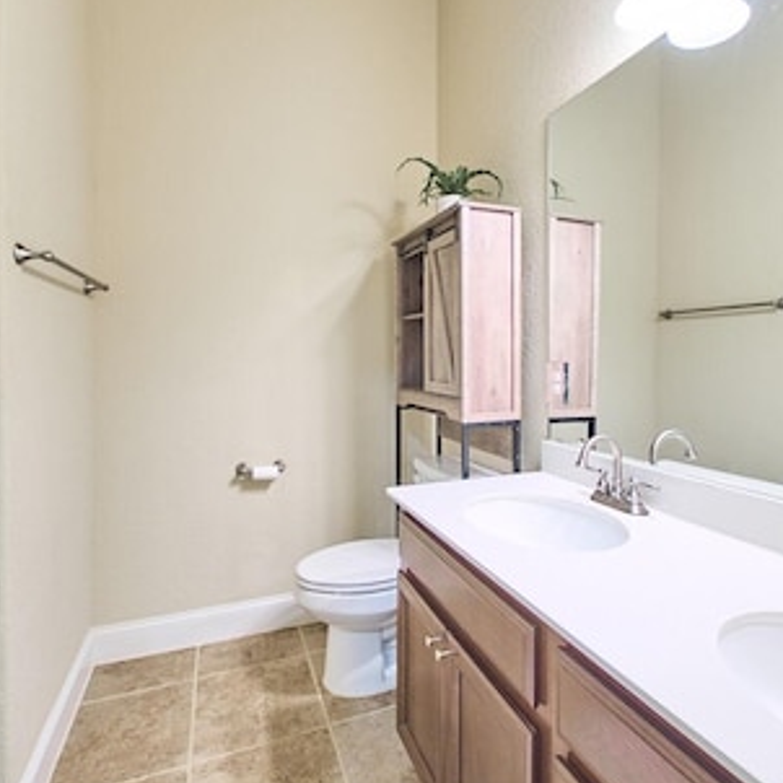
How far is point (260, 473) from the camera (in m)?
1.991
